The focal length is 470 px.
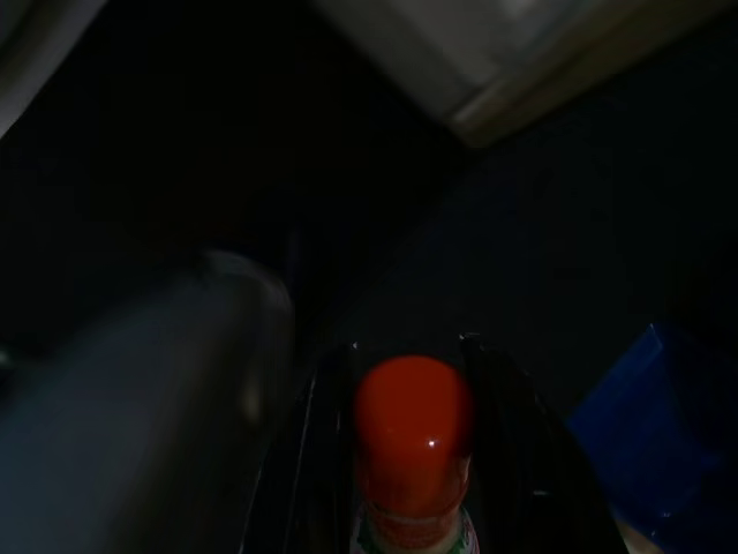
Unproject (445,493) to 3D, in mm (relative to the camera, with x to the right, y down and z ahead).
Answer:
(14, 41, 85)

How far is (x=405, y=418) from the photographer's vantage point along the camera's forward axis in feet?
0.269

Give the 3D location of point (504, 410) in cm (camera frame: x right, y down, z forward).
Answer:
(2.3, 2.3, 7.8)

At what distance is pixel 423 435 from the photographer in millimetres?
80

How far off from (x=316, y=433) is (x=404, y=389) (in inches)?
0.77

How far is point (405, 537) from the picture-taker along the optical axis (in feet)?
0.316

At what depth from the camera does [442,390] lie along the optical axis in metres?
0.087

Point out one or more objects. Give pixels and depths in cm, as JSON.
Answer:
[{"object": "red cap", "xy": [414, 421], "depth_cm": 8.1}]

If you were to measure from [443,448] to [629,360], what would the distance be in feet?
2.080

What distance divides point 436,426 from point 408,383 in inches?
0.40

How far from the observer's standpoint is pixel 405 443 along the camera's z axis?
0.079 meters

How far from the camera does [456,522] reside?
104 millimetres

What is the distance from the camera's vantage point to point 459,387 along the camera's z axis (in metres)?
0.089

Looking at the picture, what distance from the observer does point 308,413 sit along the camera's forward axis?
0.079m
